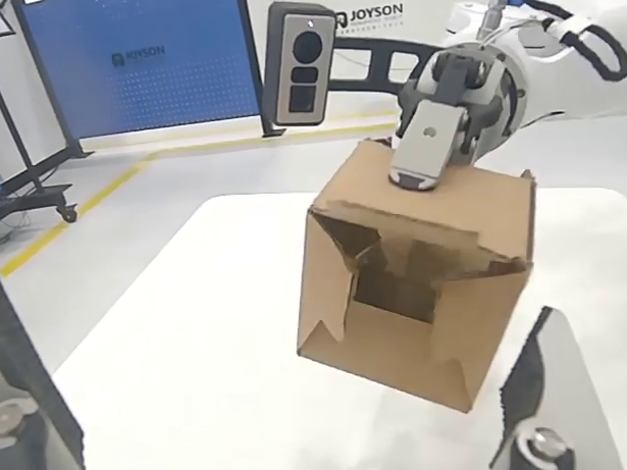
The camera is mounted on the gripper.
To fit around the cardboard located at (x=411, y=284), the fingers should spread 8.0 centimetres.
